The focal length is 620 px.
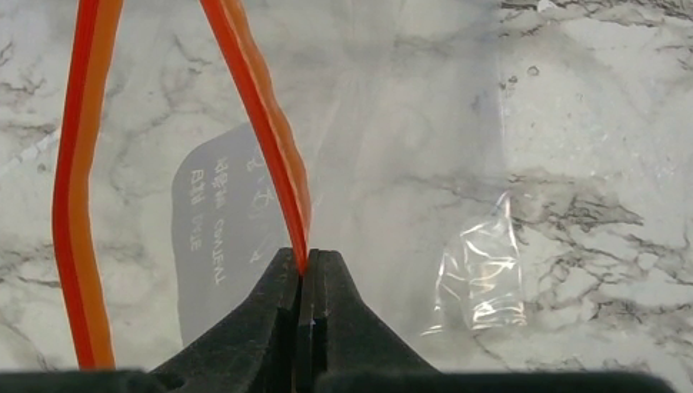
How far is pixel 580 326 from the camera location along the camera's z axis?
0.344 meters

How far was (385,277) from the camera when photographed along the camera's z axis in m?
0.356

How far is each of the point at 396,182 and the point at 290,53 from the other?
97 millimetres

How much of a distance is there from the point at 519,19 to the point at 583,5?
3.5 cm

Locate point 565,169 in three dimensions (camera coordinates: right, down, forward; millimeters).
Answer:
(121, -15, 343)

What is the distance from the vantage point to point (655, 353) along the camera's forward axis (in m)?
0.339

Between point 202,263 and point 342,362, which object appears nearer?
point 342,362

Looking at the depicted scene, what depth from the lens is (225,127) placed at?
36.6 centimetres

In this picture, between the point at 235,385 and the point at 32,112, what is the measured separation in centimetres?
36.8

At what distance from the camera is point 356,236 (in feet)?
1.174

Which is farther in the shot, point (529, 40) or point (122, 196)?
point (122, 196)

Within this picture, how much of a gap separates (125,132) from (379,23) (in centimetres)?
16.6

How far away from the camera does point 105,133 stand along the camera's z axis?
1.227ft

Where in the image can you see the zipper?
[227, 37]

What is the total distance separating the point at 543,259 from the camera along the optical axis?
346 millimetres

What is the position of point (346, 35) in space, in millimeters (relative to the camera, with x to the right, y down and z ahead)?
(0, -93, 356)

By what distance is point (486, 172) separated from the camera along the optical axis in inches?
13.70

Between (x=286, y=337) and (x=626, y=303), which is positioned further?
(x=626, y=303)
